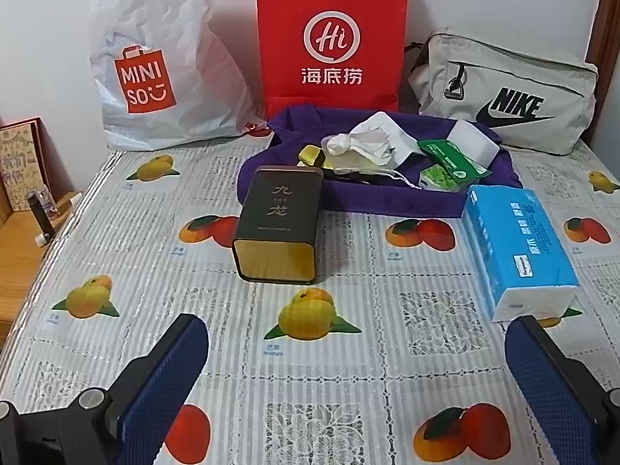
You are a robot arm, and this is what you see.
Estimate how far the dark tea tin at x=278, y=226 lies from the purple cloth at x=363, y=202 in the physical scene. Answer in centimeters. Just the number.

13.6

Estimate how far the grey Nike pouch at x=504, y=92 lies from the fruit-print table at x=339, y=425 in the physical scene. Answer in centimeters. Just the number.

54.6

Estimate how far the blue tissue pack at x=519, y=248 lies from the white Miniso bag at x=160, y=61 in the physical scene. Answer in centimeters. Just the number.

49.6

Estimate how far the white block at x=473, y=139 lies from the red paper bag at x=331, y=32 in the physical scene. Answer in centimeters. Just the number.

26.5

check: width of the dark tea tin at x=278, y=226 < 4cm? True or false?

False.

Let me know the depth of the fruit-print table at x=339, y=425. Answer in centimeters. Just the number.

26.7

